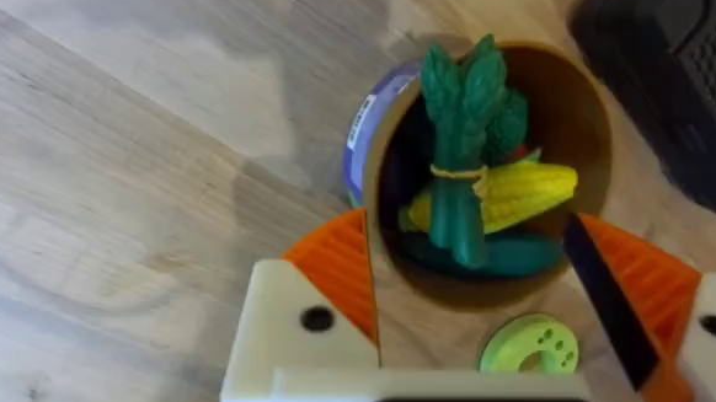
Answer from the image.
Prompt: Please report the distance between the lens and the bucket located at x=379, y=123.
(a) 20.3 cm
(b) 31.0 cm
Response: a

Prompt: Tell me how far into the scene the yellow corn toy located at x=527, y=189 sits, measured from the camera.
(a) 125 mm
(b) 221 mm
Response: b

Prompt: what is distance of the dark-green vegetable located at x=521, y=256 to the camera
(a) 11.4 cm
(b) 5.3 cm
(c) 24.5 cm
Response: c

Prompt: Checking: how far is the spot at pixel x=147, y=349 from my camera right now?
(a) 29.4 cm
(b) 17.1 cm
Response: a

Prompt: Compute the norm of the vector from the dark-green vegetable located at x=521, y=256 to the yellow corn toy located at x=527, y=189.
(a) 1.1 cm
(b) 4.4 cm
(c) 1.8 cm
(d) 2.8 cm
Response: b

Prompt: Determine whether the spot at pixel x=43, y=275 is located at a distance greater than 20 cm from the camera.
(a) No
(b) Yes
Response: b

